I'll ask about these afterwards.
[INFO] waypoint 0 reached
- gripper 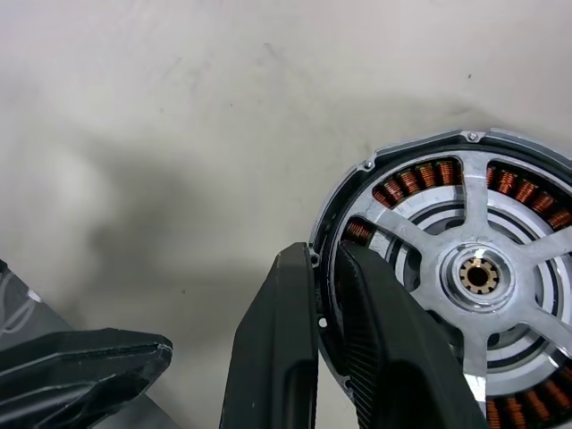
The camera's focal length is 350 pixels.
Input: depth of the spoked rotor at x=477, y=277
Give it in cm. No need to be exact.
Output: 9
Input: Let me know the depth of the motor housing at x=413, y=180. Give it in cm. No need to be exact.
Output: 9
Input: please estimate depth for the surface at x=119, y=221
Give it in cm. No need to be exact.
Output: 19
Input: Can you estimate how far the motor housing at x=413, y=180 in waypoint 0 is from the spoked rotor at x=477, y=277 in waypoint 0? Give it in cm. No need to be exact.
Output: 3
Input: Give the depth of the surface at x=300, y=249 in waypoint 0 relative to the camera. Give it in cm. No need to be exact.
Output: 8
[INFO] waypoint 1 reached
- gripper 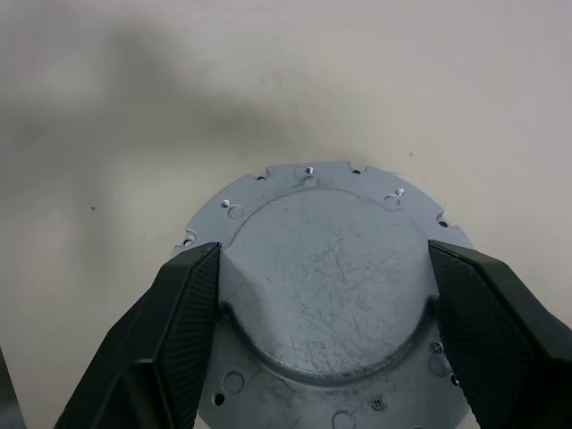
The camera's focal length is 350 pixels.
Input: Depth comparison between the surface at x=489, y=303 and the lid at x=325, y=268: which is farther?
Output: lid at x=325, y=268
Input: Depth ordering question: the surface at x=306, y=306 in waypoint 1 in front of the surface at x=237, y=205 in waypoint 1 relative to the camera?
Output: Yes
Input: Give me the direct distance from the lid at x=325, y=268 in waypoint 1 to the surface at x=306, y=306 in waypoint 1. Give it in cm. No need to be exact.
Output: 1
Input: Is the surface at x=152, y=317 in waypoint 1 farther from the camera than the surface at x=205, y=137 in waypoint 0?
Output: No
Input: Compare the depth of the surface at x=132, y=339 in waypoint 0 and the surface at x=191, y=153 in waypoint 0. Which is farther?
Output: surface at x=191, y=153 in waypoint 0
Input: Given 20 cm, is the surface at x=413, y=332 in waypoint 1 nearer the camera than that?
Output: Yes
